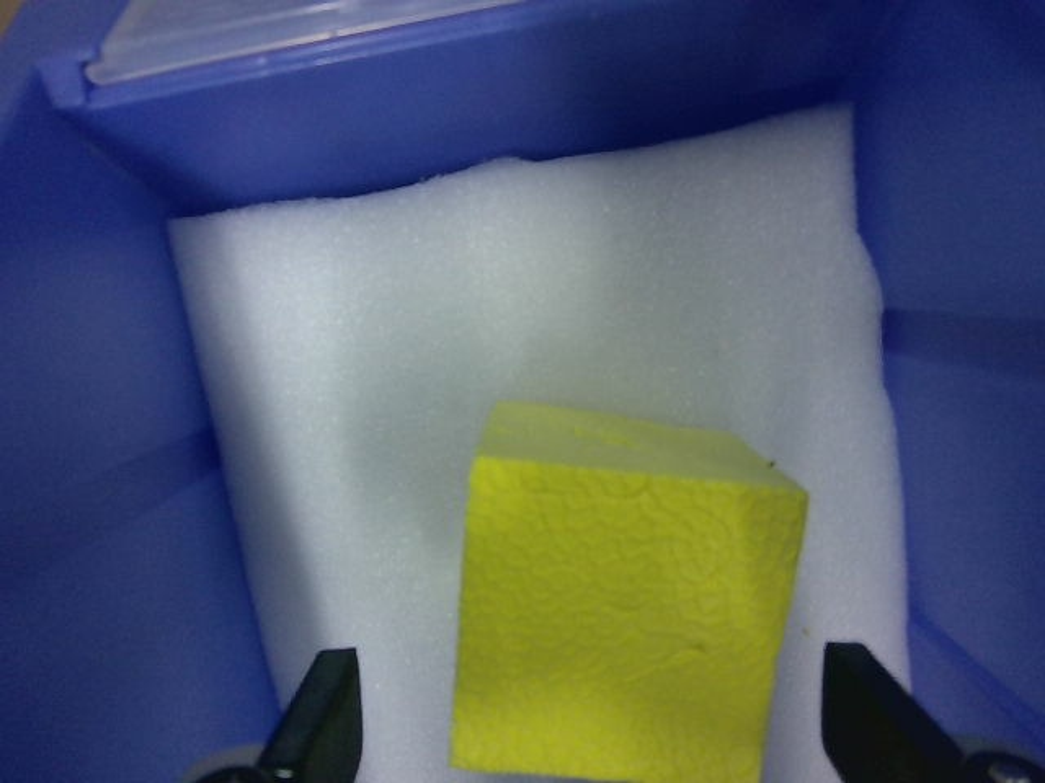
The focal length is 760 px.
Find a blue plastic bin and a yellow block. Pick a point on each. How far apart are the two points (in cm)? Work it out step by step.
Blue plastic bin: at (133, 661), depth ≈ 15.0 cm
Yellow block: at (632, 545), depth ≈ 13.4 cm
Offset in the image plane ≈ 10.1 cm
Depth offset = 15.0 − 13.4 = 1.6 cm
Distance = √(offset in the image plane² + depth offset²) = √(10.1² + 1.6²) = 10.2 cm
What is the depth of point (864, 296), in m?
0.19
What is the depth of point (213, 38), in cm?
15.0
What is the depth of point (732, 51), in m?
0.17
